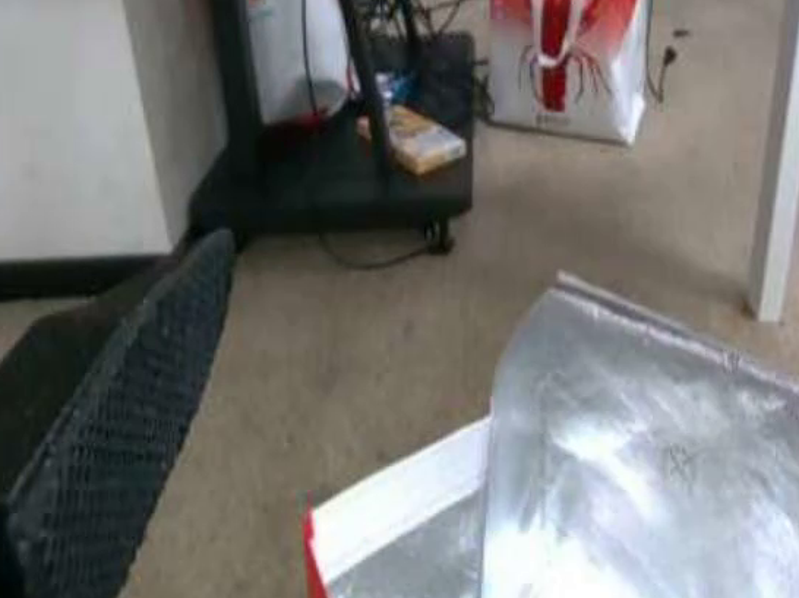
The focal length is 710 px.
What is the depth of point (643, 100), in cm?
138.4
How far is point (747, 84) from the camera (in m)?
1.506
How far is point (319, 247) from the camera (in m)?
1.068
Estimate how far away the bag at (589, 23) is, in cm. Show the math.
Actual span ≈ 28.0 cm
Edges: (490, 20), (645, 25)
Span in the image = sqrt((645 - 490)^2 + (25 - 20)^2) = 155 px
Distance from the camera = focal length * actual span / span in the image = 710 * 28.0 / 155 = 128.3 cm
